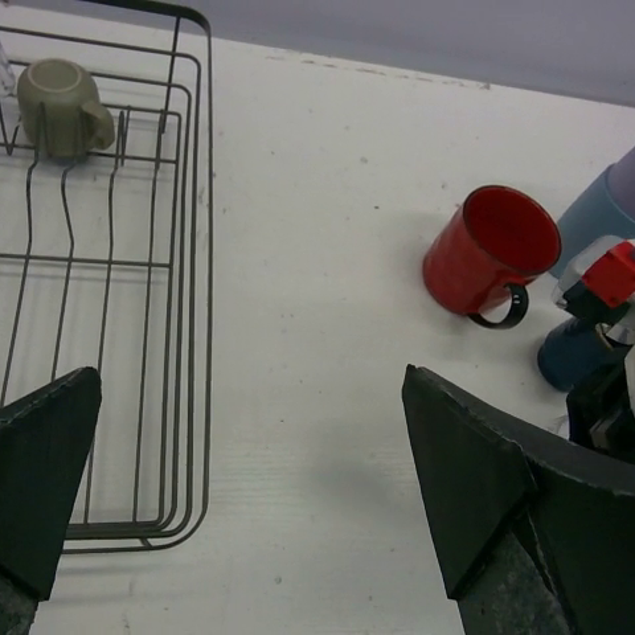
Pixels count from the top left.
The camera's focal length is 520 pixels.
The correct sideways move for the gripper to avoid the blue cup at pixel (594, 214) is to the left.
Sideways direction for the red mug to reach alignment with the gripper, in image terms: left.
